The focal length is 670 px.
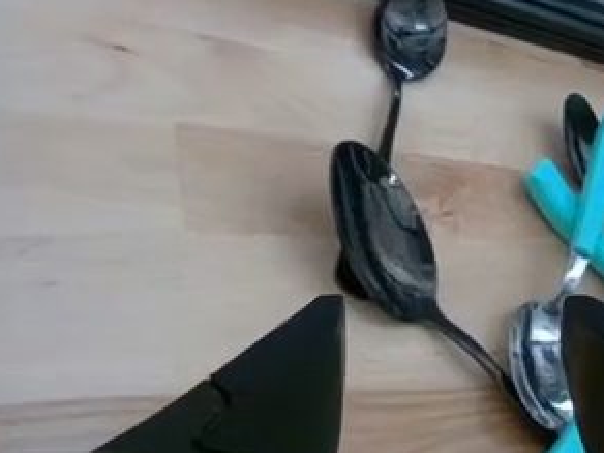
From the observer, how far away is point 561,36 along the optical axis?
37.9 cm

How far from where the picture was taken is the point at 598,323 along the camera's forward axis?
89 mm

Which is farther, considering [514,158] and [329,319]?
[514,158]

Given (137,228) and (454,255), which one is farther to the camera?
(454,255)

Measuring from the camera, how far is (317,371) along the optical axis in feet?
0.274

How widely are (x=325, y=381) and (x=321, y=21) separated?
0.788 feet

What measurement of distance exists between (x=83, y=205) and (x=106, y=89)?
4.6 centimetres

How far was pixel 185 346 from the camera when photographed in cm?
19.9

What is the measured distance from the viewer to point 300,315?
0.324 feet

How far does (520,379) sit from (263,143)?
0.414 feet

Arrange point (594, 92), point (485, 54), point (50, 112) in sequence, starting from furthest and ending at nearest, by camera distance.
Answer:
point (594, 92) > point (485, 54) > point (50, 112)

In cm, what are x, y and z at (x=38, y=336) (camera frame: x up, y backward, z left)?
(-2.8, -18.4, 6.7)

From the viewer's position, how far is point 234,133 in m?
0.246

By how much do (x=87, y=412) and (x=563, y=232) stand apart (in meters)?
0.210

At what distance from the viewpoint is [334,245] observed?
241 mm

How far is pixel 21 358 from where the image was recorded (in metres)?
0.180

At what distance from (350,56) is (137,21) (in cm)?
9.2

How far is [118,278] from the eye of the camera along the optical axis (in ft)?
0.661

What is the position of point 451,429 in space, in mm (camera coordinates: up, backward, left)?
(-68, -223, -51)

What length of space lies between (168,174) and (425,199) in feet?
0.344

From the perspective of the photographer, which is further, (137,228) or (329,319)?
(137,228)

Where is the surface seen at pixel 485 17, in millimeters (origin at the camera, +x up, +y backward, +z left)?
(114, -353, -100)

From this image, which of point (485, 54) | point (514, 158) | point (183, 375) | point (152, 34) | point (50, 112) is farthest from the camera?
point (485, 54)
